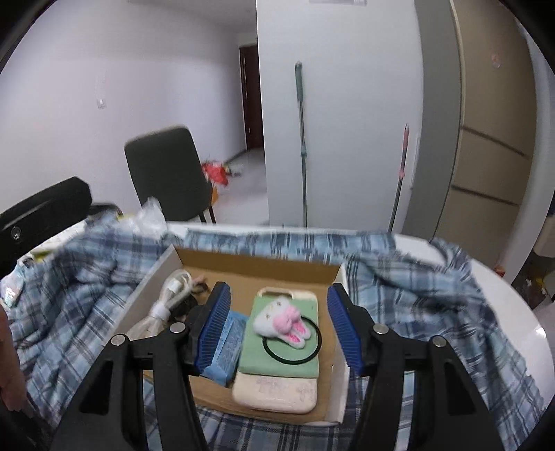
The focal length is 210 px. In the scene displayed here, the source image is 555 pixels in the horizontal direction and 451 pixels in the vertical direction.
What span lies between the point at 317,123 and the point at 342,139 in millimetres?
170

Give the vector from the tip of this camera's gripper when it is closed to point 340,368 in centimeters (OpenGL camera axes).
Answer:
(5.6, -8.4, -2.4)

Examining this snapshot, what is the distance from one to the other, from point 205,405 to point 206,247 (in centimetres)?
24.7

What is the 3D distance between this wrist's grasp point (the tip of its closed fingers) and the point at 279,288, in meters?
0.145

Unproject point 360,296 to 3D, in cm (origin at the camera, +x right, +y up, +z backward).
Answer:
(11.0, -8.4, -25.4)

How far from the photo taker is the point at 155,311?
0.188 meters

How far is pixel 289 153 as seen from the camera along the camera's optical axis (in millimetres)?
1235

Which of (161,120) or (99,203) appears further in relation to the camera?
(161,120)

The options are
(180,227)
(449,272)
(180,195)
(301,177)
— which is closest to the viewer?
(449,272)

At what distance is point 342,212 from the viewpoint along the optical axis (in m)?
1.348

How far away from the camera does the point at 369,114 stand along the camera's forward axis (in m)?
0.977

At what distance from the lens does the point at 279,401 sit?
135 millimetres

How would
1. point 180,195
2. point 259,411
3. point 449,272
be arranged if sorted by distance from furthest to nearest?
1. point 180,195
2. point 449,272
3. point 259,411

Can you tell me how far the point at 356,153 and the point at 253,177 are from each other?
71.77 inches

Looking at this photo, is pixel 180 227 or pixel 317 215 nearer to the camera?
pixel 180 227

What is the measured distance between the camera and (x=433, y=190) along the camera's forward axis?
81.2 cm

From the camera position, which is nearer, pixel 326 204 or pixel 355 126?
pixel 355 126

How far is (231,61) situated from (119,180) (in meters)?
2.879

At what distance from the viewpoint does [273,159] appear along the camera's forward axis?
127.8 cm

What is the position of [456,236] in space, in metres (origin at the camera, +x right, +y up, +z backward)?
(0.828, -0.022, -0.721)

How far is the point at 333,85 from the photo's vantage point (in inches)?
37.09

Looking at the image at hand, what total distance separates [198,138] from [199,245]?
2638 mm

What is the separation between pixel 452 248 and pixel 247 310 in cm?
36.1

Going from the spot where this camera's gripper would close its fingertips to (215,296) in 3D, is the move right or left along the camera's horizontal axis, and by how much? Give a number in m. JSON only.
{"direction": "left", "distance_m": 0.030}

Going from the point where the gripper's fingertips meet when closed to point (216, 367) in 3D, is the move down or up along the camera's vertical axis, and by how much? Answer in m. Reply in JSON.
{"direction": "down", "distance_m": 0.087}

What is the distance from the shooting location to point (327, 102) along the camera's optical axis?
1.008 m

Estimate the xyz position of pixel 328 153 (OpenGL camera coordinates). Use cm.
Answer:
(30.7, 45.9, -117.0)
